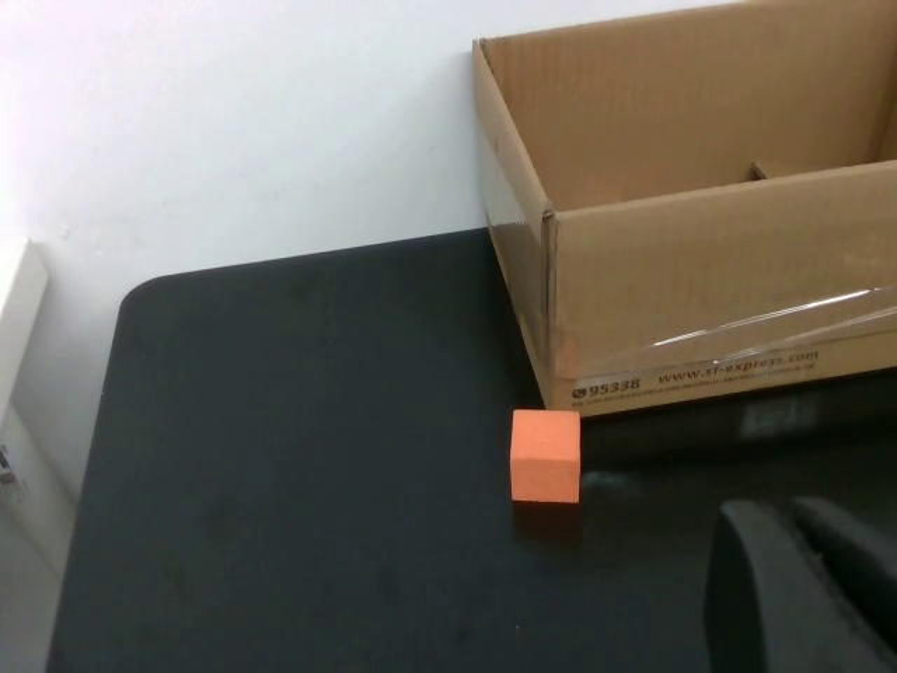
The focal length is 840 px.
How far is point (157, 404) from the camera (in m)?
0.558
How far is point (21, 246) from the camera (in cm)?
62.2
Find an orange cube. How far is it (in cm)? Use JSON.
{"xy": [545, 454], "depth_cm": 45.0}
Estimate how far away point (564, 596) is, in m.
0.427
